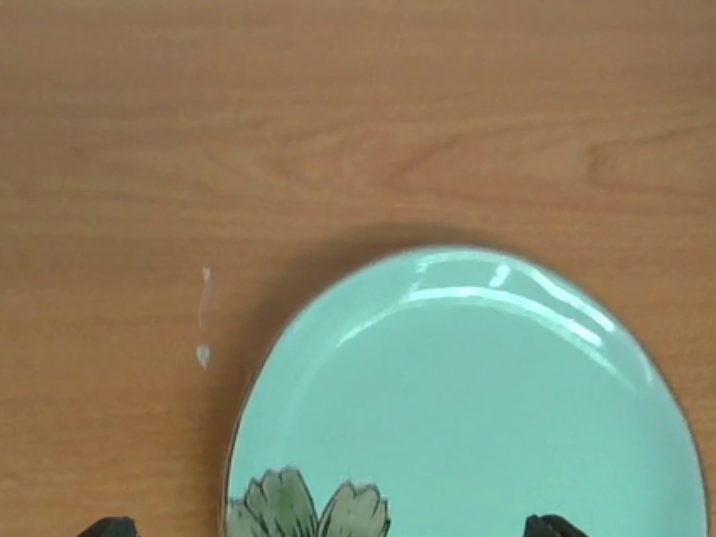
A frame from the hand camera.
The surface at (x=526, y=14) is farther from the camera than the surface at (x=31, y=379) by twelve centimetres.
Measured from the camera, the closer of the surface at (x=608, y=36) and the surface at (x=203, y=240) is the surface at (x=203, y=240).
The distance between the lens and the surface at (x=590, y=103) is thirty-five centimetres.
